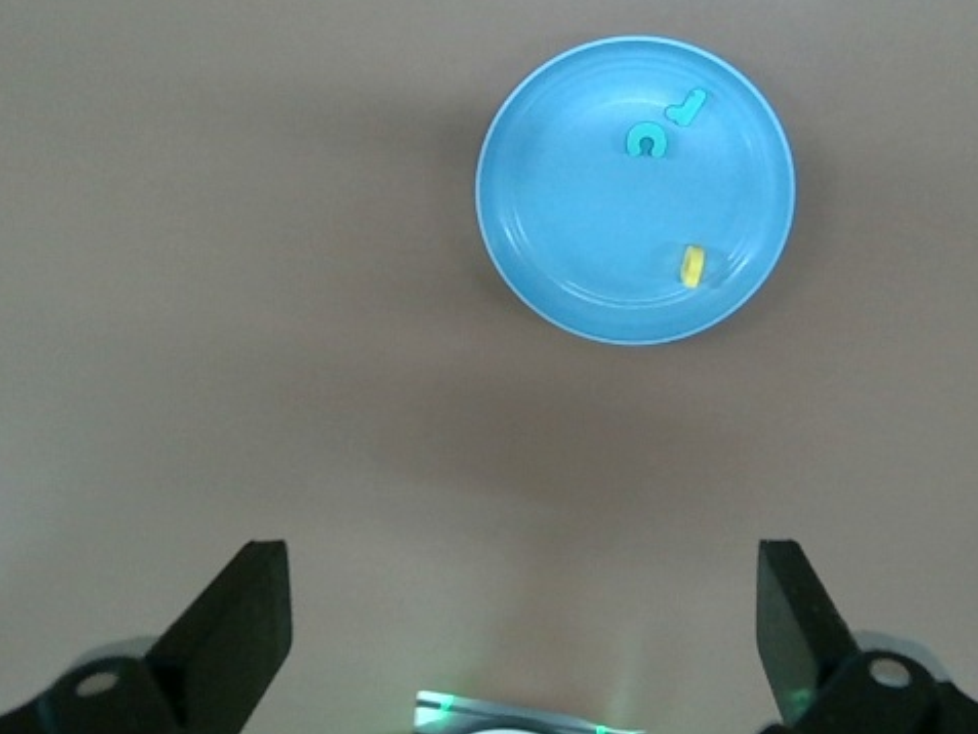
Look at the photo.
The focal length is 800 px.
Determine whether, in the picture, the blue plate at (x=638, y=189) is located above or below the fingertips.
above
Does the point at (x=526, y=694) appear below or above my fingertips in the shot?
below
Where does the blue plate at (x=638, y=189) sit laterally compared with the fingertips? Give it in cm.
right by 5.0
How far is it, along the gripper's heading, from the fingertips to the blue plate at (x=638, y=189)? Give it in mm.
355
